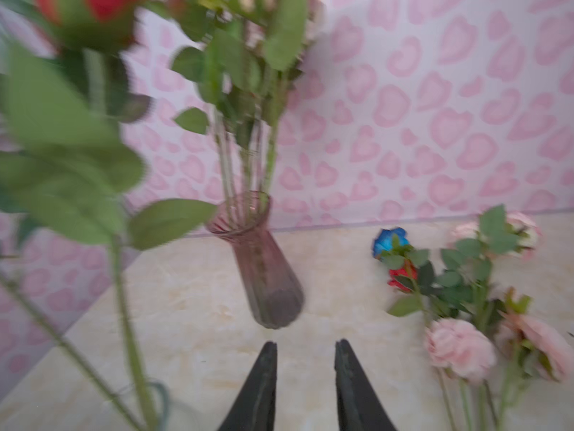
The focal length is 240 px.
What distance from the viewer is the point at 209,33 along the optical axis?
0.845 feet

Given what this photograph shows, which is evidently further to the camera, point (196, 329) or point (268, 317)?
point (196, 329)

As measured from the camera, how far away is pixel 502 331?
0.977ft

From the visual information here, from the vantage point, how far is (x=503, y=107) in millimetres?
408

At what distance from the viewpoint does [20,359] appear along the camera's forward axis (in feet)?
1.90

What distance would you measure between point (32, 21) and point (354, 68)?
1.440 ft

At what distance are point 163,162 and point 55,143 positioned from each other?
2.066 ft

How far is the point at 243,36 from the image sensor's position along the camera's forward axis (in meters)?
0.21

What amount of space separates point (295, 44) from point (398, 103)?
33.1 cm

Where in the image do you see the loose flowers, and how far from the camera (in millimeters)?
[459,348], 271 millimeters

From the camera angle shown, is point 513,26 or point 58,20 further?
point 513,26

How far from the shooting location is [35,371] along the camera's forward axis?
0.51 meters

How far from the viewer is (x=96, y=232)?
0.461 feet

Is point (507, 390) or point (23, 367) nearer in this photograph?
point (507, 390)

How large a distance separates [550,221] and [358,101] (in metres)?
0.44

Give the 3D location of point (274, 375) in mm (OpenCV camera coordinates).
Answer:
(-4, 53, 85)

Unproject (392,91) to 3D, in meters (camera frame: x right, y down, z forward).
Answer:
(0.202, -0.220, 0.445)

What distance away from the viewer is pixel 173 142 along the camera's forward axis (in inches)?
24.85
